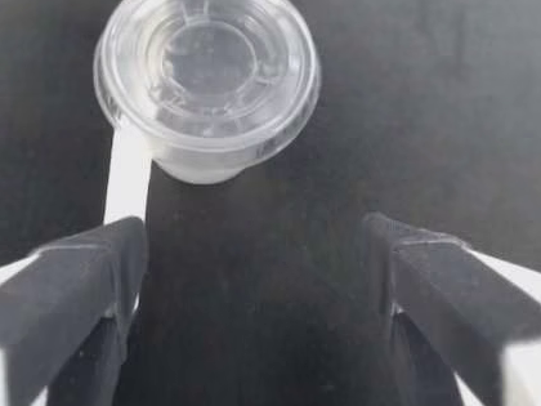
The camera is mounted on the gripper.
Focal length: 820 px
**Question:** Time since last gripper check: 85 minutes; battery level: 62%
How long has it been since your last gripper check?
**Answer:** 85 minutes

**Question:** Depth of the surface at (x=505, y=0) minus depth of the surface at (x=314, y=284)? Tell me briefly.
**Answer:** The surface at (x=505, y=0) is 34 mm farther back.

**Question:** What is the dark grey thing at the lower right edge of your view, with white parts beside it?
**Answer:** One of my gripper's fingers

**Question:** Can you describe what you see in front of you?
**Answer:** A small clear plastic cup with a lid sits on a dark surface, towards the upper left. A narrow white strip runs down from beside it, and my two dark grey gripper fingers are open at the lower left and right. The rest of the surface in view looks empty.

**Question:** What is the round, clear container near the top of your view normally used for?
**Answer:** It is normally used to hold a small portion of food, sauce or drink.

